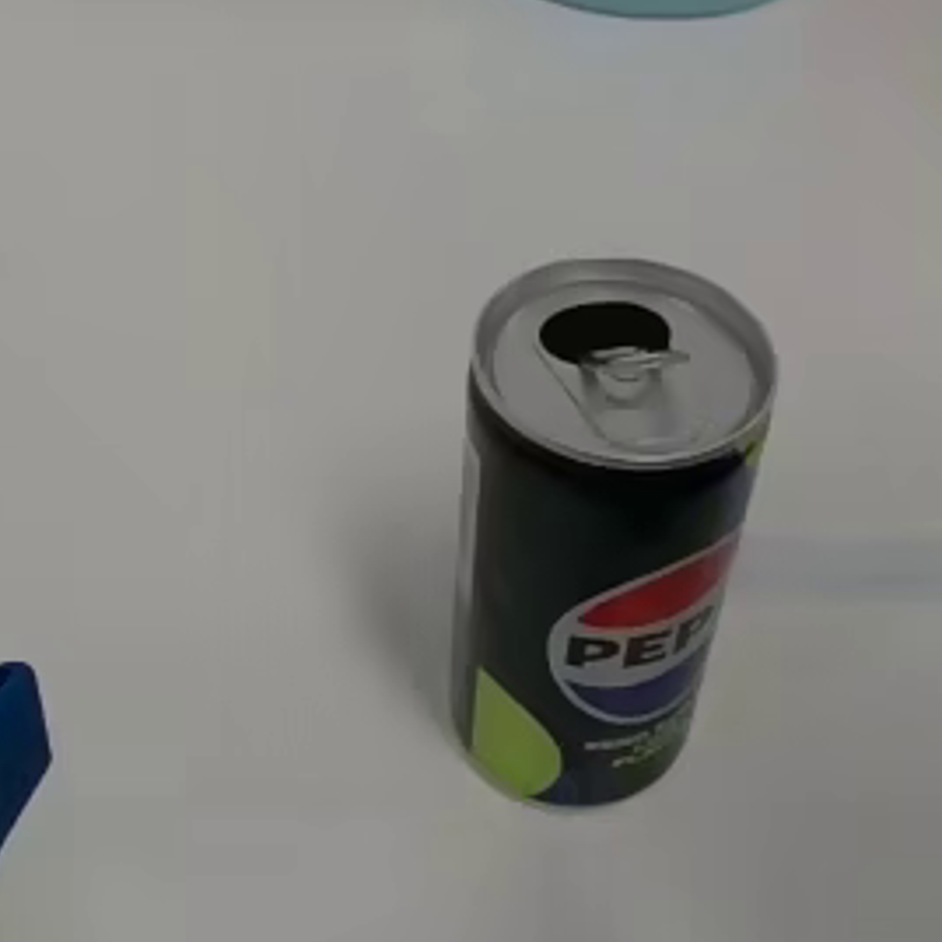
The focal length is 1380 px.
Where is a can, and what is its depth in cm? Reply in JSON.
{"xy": [614, 544], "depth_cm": 22.8}
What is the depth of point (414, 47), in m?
0.520
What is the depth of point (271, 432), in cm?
35.7
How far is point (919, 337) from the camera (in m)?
0.406
